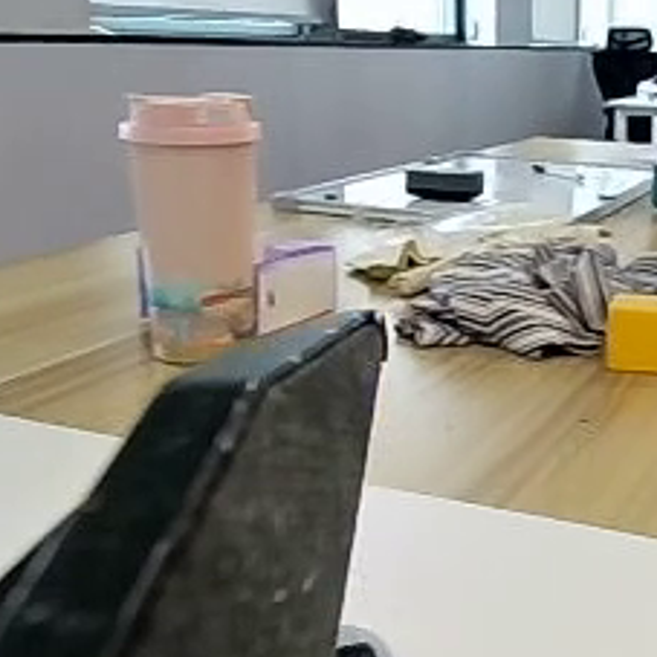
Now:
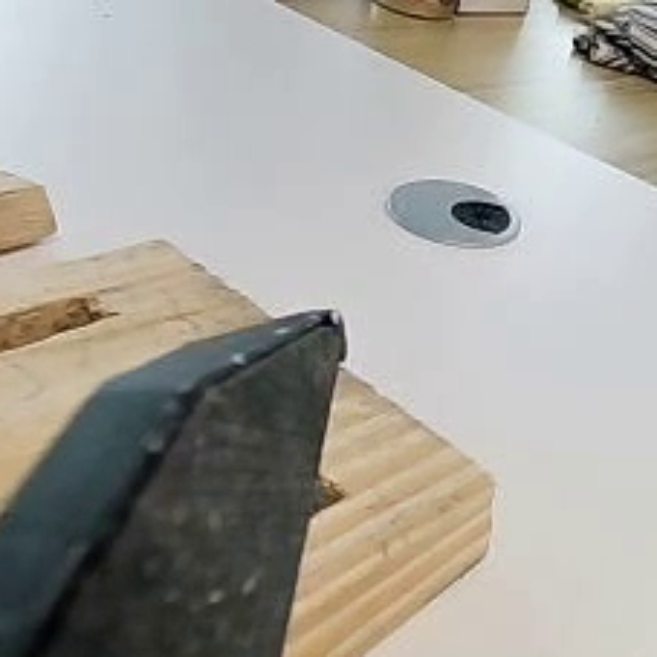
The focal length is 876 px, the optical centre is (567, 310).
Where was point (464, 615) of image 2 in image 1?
out of view
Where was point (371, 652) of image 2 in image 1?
out of view
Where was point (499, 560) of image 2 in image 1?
out of view
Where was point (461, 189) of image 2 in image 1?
hidden
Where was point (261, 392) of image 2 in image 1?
on the gripper
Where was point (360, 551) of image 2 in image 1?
out of view
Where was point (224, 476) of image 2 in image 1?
on the gripper
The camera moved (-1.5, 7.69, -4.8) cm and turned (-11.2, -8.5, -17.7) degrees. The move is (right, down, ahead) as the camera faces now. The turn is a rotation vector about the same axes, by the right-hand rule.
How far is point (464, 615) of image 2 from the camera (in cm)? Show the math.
Same point in image 1: out of view, so can't triangulate
Estimated depth ≈ 20.3 cm
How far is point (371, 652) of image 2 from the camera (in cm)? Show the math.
Same point in image 1: out of view, so can't triangulate
Estimated depth ≈ 18.9 cm
